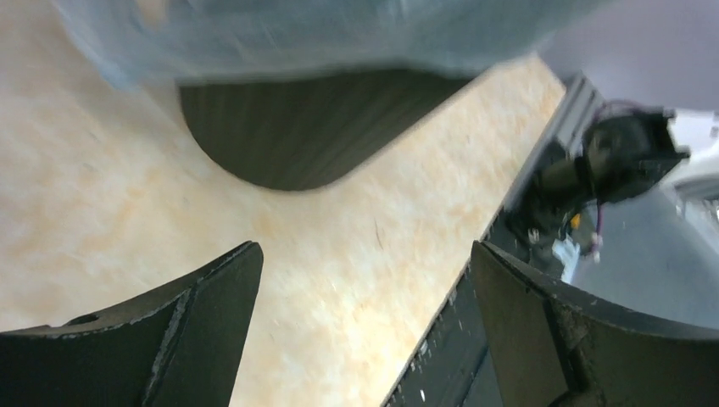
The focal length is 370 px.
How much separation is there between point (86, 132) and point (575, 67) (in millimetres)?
738

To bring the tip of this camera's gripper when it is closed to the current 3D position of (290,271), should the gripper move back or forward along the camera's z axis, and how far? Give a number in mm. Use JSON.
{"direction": "forward", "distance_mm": 156}

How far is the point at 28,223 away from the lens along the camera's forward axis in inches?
9.33

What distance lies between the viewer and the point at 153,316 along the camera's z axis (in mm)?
76

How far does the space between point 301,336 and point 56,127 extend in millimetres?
238

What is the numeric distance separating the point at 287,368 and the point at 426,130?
296 mm

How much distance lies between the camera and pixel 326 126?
216mm

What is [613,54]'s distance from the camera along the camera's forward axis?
61.6 centimetres

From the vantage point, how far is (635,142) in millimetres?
366

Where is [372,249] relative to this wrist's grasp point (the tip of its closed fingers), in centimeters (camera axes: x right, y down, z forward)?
(0.7, 2.5, 19.9)

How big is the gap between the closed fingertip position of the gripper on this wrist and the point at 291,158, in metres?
0.132

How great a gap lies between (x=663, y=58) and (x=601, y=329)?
0.718m

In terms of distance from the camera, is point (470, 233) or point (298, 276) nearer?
point (298, 276)

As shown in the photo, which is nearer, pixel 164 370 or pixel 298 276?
pixel 164 370

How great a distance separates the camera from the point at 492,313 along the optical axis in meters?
0.124

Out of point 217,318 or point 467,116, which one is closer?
point 217,318

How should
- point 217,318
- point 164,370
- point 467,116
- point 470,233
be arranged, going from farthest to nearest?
point 467,116 → point 470,233 → point 217,318 → point 164,370

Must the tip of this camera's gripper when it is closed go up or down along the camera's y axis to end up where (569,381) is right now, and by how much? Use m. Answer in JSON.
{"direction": "down", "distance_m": 0.018}

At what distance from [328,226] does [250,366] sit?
0.130 m

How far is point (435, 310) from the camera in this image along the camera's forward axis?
357 mm

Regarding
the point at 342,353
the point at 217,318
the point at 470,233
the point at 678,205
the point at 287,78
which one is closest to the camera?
the point at 217,318

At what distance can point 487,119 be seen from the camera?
50.0 centimetres

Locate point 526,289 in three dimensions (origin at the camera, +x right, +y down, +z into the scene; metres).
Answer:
(0.044, 0.024, 0.100)

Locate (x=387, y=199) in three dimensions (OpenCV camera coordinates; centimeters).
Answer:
(2.3, -0.4, 37.6)

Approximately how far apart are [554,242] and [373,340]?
0.284 meters

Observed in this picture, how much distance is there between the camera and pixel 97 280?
0.244 metres

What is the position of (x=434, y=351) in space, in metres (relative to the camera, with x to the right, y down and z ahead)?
(0.064, 0.137, 0.337)
